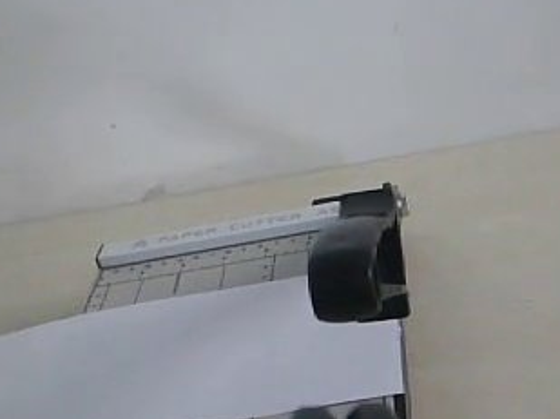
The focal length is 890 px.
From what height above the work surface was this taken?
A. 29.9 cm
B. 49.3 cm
A
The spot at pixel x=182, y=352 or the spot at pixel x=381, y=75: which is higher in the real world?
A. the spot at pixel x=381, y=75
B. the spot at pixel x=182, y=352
A
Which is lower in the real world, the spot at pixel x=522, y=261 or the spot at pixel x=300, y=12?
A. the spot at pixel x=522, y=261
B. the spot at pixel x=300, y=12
A
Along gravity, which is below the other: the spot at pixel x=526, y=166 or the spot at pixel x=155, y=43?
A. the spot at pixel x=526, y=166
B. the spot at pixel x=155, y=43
A
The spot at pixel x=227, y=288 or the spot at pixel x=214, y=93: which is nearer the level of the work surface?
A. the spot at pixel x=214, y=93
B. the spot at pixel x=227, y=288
B
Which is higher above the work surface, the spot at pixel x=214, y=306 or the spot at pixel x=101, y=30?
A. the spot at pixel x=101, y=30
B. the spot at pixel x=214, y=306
A
